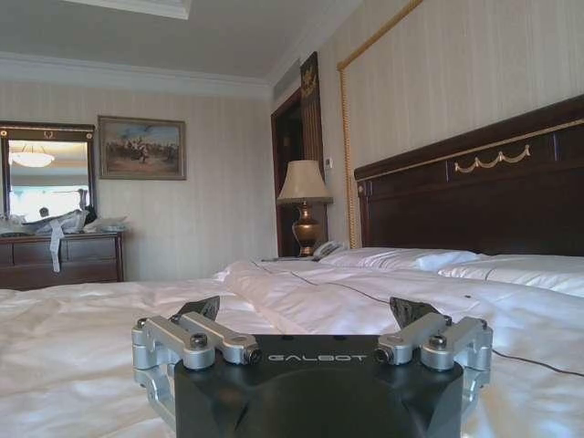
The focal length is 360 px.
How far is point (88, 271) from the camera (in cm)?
291.3
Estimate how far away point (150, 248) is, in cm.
355.6
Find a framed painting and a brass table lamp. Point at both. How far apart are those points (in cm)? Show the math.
Framed painting: at (139, 148), depth ≈ 354.7 cm
Brass table lamp: at (305, 189), depth ≈ 263.1 cm
Offset across the image ≈ 168.1 cm
Depth offset = 354.7 - 263.1 = 91.6 cm
Distance = sqrt(offset across the image^2 + depth offset^2) = sqrt(168.1^2 + 91.6^2) = 191.4 cm
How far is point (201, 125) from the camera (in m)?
3.793
